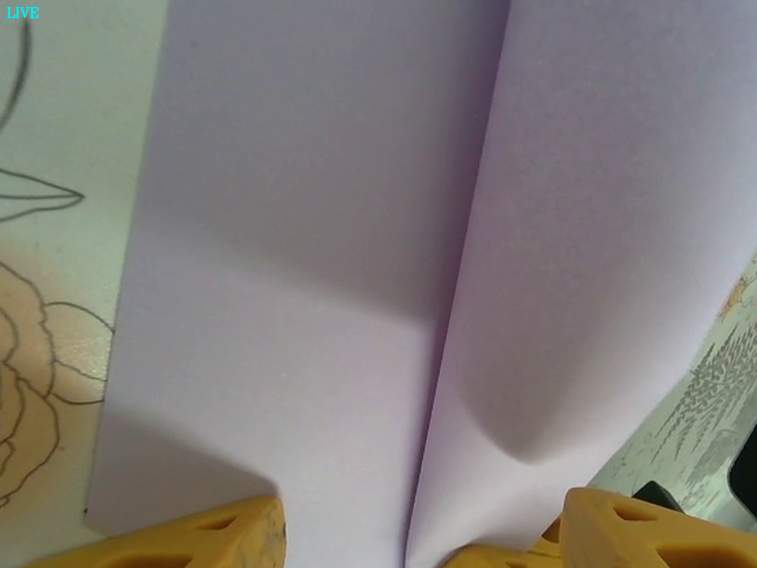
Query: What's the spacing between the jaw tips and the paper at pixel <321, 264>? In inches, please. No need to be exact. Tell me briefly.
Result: Distance from the claw tips to the paper at pixel <321, 264> is estimated at 2 inches.
